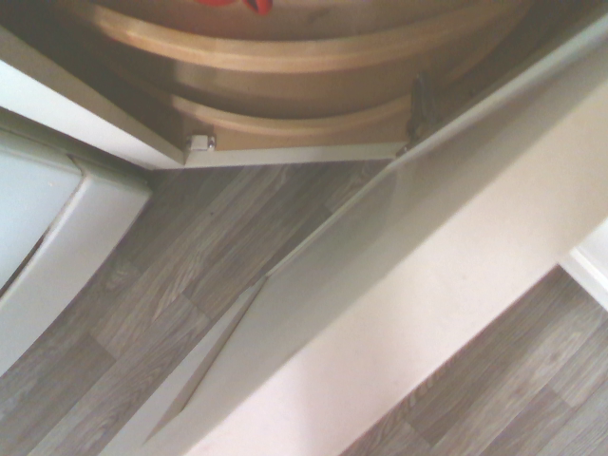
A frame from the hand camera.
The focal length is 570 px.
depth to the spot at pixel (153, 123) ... 800 millimetres.
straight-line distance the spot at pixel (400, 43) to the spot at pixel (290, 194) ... 483 millimetres.
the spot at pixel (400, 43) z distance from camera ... 450 millimetres.
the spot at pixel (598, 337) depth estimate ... 922 millimetres.
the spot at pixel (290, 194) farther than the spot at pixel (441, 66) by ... 190 millimetres.
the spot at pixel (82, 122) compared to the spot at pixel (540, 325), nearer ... The spot at pixel (82, 122).
